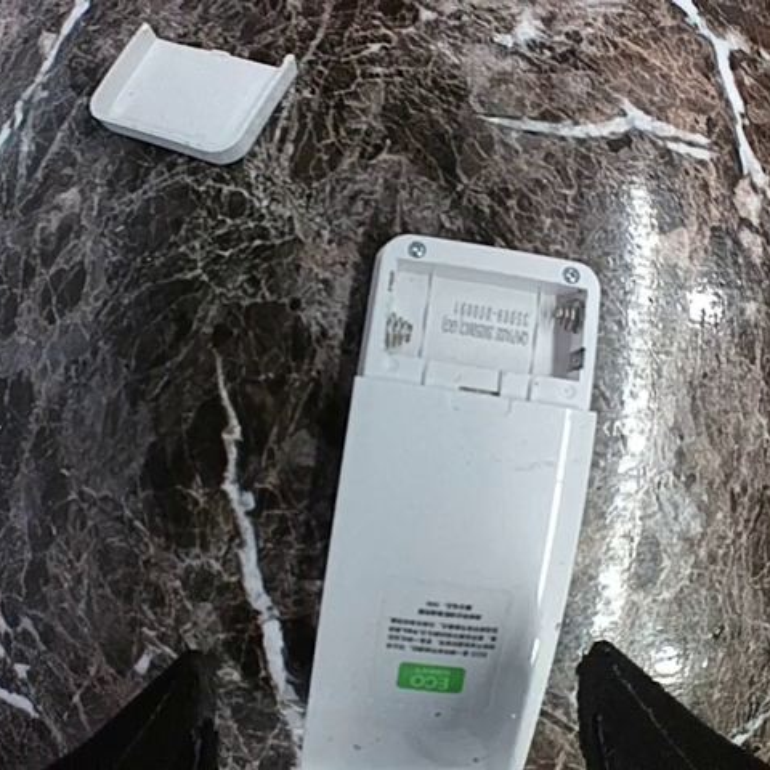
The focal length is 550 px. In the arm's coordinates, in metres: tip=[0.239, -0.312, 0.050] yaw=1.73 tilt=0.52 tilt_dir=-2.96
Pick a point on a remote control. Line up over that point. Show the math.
Remote control: at (456, 544)
Going straight down, the gripper lands at: (399, 641)
Offset right in the picture ≈ 0.012 m
Offset up in the picture ≈ 0.022 m
Picture right, in the arm's axes = (cos(yaw), sin(yaw)) = (cos(1.73), sin(1.73)) = (-0.159, 0.987)
Picture up, in the arm's axes = (-sin(yaw), cos(yaw)) = (-0.987, -0.159)
Move = offset right · picture right + offset up · picture up = 0.012 · (-0.159, 0.987) + 0.022 · (-0.987, -0.159) = (-0.024, 0.008) m
Target = tip + move = (0.239, -0.312) + (-0.024, 0.008) = (0.215, -0.304) m
Distance to move = √((-0.024)² + 0.008²) = 0.025 m
Lined up before the move (within 0.02 m)? 0.025 ≥ 0.02, so no
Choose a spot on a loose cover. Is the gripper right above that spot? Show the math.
Loose cover: at (191, 100)
Going straight down, the gripper lands at: (399, 641)
Offset right in the picture ≈ -0.059 m
Offset up in the picture ≈ 0.143 m
Picture right, in the arm's axes = (cos(yaw), sin(yaw)) = (cos(1.73), sin(1.73)) = (-0.159, 0.987)
Picture up, in the arm's axes = (-sin(yaw), cos(yaw)) = (-0.987, -0.159)
Move = offset right · picture right + offset up · picture up = -0.059 · (-0.159, 0.987) + 0.143 · (-0.987, -0.159) = (-0.132, -0.081) m
Target = tip + move = (0.239, -0.312) + (-0.132, -0.081) = (0.107, -0.393) m
Distance to move = √((-0.132)² + (-0.081)²) = 0.155 m
Lined up (within 0.02 m)? 0.155 ≥ 0.02, so no
